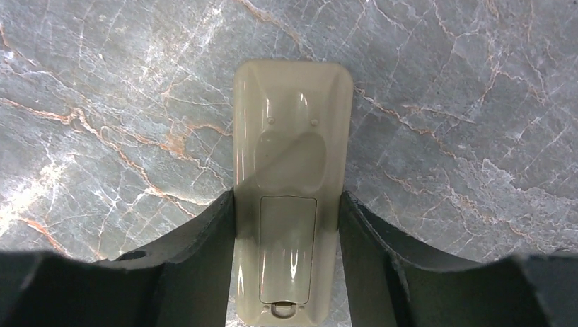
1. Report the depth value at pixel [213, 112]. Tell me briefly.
141 mm.
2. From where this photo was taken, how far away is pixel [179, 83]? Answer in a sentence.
It's 136 mm away.
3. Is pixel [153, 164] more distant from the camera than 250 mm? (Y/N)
N
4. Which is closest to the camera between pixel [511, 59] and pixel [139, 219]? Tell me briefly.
Should be pixel [511, 59].
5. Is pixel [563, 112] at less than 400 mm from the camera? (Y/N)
Y
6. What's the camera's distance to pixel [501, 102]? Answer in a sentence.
That's 140 mm.
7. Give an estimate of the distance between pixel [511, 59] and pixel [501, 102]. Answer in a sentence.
It comes to 19 mm.
